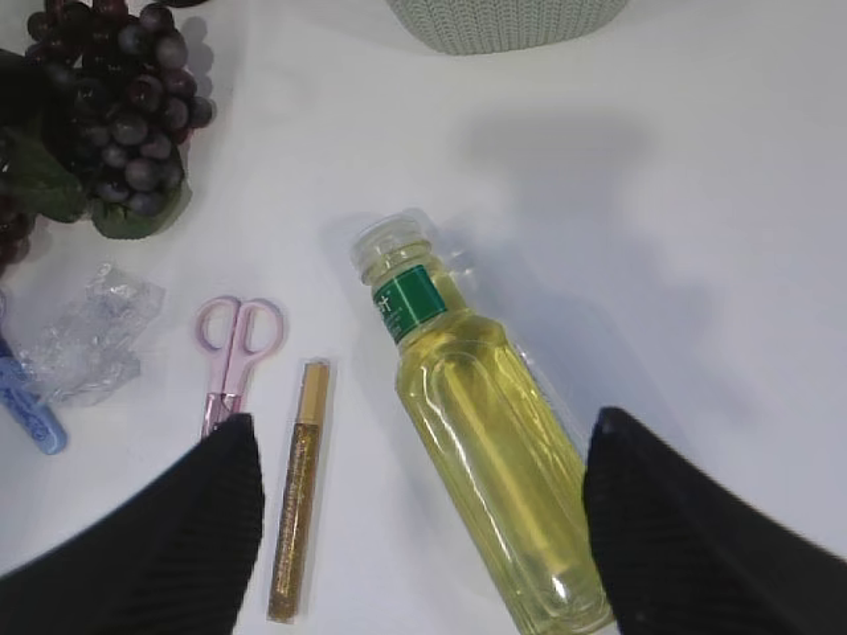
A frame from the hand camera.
wrist-cam vertical offset from the gripper's centerline to the gold glue pen	down by 17 cm
gripper translation to the bottle	right by 4 cm, down by 11 cm and forward by 13 cm
the gold glue pen camera depth	33 cm
forward fingertip travel left to the scissors at column 233, row 360	22 cm
left/right shift for the scissors at column 233, row 360	left by 10 cm
